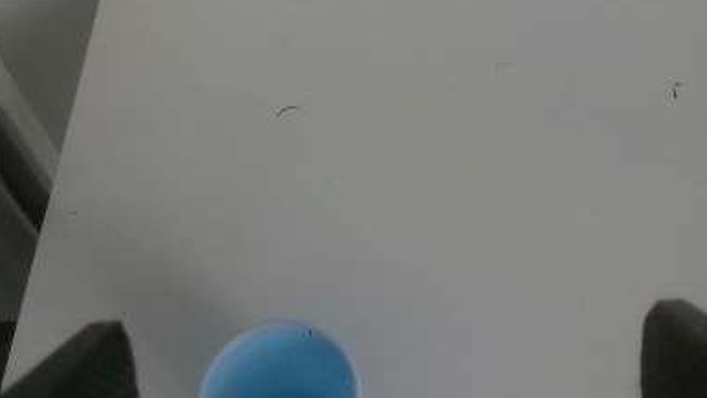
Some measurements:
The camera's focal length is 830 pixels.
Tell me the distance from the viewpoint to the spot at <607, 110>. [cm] It's 54cm away.
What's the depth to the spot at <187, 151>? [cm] Estimated at 55cm.
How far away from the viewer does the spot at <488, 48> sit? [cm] 58cm or so.
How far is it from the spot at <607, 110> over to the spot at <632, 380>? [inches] 7in or so.
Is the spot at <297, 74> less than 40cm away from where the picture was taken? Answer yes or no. No
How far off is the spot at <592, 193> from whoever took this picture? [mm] I'd estimate 507mm.
